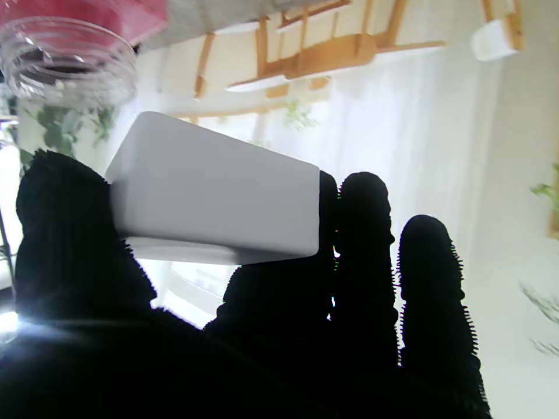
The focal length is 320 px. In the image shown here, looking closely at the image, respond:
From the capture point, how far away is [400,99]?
42.9 centimetres

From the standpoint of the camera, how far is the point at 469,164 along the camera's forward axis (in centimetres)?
36.8

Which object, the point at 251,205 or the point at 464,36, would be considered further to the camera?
the point at 464,36

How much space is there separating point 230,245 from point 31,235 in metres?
0.042

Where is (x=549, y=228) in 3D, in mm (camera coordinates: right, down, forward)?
(280, 20, 317)

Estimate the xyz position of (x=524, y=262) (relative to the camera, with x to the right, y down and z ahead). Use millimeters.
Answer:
(262, 57, 329)

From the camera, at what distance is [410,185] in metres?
0.408

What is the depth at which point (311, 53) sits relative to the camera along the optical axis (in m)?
0.535

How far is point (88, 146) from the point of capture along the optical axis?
96.1cm

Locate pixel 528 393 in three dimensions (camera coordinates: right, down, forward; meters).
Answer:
(0.265, 0.195, 0.323)

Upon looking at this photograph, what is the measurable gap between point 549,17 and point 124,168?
46.6cm

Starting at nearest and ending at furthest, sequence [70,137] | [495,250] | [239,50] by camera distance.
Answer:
1. [495,250]
2. [239,50]
3. [70,137]

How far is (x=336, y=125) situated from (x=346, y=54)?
11.1 centimetres

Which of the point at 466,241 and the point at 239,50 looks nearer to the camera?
the point at 466,241

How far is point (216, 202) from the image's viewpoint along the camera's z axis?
0.081 m

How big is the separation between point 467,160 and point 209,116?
51.0cm

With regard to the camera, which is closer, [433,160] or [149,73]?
[433,160]

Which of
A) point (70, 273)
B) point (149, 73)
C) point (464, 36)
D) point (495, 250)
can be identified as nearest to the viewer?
point (70, 273)

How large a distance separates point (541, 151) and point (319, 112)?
0.969ft

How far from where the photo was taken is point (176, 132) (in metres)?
0.081

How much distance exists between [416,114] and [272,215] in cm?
39.4

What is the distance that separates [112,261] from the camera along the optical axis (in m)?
0.068

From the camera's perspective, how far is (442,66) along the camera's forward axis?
400 millimetres
